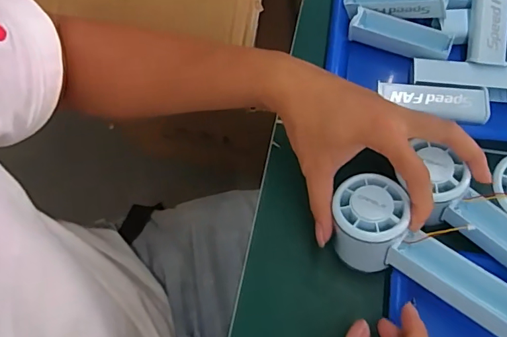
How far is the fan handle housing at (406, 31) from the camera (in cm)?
45.3
